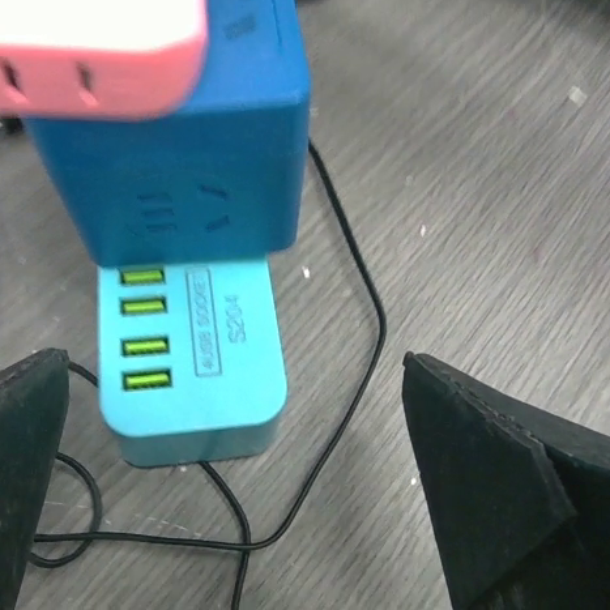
**If someone looks at this photo as it is, which side, right or left, should they search for the teal power strip?**
left

**A crop window starts centred on the image; to bring it closer to the pink adapter, should it slide right or left?**
left

**If someone denied that the teal power strip is nearer the camera than the pink adapter, would they be wrong or right?**
right

**If a hook dragged the pink adapter horizontally until it lined up with the picture's centre, would it move left or right?**
right

**Suppose a lens blur is added that grows stronger with distance from the camera. Which of the pink adapter or the teal power strip would be less blurred?**
the pink adapter

**Sweeping a ruler's edge top-to-bottom across the picture, which object does it meet first, the teal power strip or the pink adapter?**
the pink adapter

